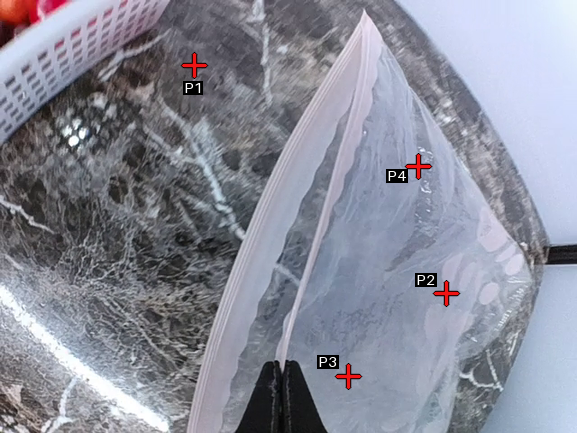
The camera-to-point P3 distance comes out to 0.238m.
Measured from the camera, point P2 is 0.293m away.
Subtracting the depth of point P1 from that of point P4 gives 0.076m.
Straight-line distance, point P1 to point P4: 0.233m.
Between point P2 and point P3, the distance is 0.142m.
